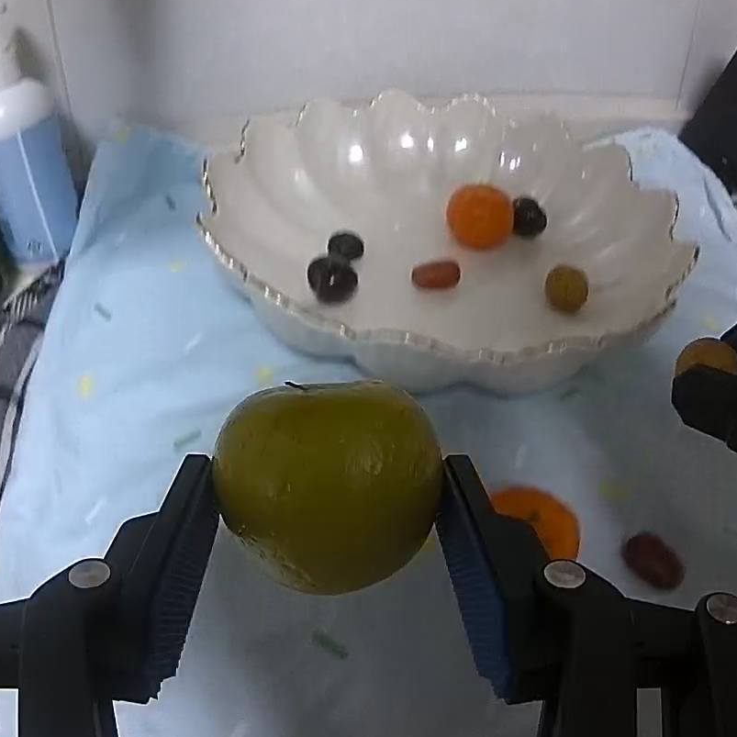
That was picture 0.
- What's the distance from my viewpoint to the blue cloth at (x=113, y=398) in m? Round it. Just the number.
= 0.27
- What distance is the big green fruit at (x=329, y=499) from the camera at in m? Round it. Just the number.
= 0.09
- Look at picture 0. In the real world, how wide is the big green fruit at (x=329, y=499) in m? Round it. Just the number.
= 0.04
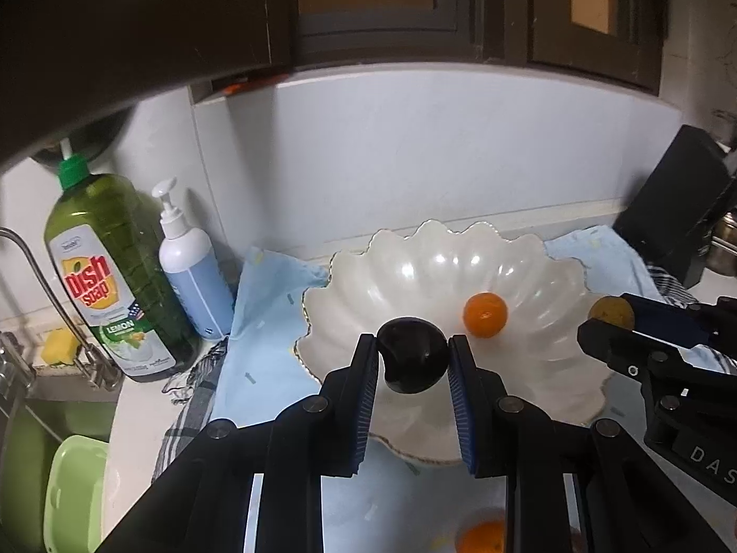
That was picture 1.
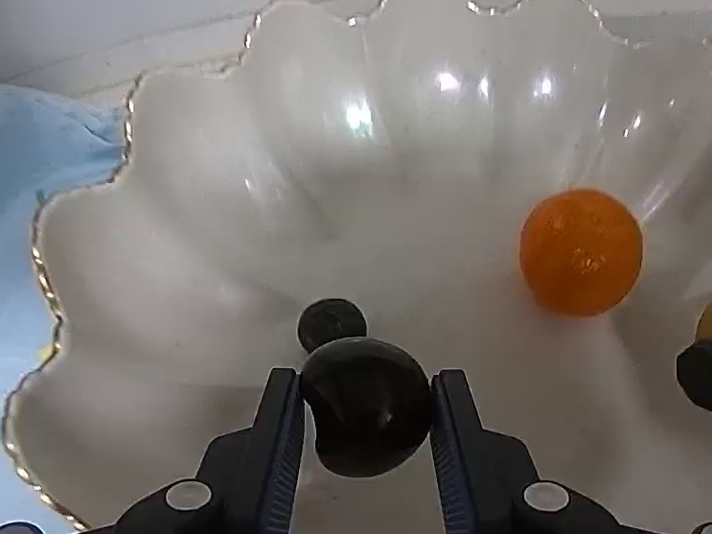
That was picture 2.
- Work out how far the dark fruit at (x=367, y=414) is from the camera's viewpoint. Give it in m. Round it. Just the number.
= 0.11
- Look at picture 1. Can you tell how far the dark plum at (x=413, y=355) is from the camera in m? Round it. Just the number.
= 0.11
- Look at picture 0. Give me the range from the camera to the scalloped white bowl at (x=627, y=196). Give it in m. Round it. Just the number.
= 0.33
